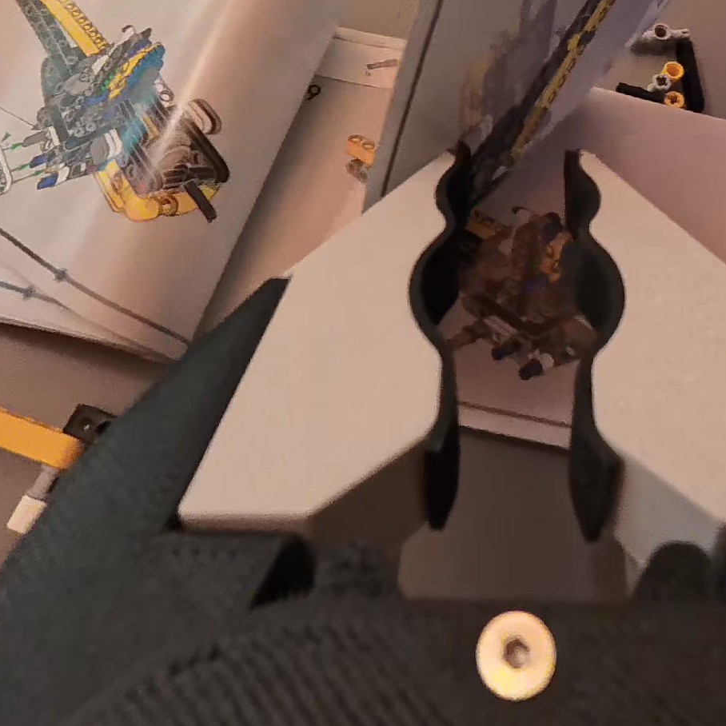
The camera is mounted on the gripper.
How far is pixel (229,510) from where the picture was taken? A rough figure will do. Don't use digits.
seven centimetres
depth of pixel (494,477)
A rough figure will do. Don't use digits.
twenty centimetres
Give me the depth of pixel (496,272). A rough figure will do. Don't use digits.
twenty centimetres
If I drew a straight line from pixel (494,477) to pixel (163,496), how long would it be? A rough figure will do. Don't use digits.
fourteen centimetres
